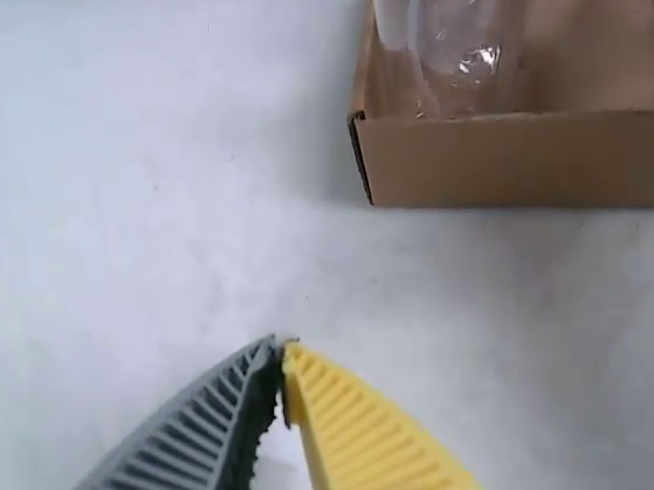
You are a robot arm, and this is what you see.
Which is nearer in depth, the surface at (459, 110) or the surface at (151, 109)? The surface at (459, 110).
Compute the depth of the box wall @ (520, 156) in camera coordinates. 17 cm.
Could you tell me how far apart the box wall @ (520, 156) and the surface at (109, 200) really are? 17 cm.
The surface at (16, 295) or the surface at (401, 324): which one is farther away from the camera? The surface at (16, 295).
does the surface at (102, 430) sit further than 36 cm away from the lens No.
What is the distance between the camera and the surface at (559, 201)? 18 cm.
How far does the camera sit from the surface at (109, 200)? 24 cm.
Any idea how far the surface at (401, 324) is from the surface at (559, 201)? 7 cm.
